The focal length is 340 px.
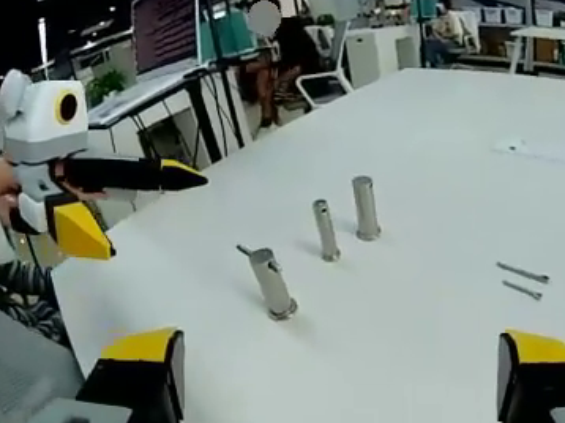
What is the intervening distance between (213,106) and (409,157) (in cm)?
189.6

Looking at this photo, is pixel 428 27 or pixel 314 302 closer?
pixel 314 302

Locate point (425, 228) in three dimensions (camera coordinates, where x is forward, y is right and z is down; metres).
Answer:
(0.322, 0.146, 0.019)

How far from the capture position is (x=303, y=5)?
5.364 meters

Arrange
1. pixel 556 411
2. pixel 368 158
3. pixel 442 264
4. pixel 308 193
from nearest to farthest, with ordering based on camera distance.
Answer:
pixel 556 411 < pixel 442 264 < pixel 308 193 < pixel 368 158

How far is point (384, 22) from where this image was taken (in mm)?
4046

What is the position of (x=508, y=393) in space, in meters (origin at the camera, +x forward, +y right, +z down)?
(0.099, 0.089, 0.078)

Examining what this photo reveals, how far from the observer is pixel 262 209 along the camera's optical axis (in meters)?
0.440

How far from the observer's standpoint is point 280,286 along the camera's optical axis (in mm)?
261

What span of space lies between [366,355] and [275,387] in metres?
0.070

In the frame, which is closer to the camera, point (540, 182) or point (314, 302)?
point (314, 302)

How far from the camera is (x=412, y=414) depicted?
17.2cm

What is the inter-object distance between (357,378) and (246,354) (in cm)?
9.0

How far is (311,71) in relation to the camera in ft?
7.179

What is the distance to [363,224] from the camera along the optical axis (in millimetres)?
329

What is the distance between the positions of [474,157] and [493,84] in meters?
0.476

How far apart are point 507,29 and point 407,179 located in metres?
5.152

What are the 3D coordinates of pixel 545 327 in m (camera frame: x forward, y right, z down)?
(0.181, 0.191, 0.092)

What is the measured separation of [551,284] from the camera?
20.8cm

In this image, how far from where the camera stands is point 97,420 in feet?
0.268

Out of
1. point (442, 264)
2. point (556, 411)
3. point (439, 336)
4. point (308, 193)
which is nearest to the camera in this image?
point (556, 411)

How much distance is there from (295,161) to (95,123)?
37.3 cm

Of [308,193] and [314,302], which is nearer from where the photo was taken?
[314,302]
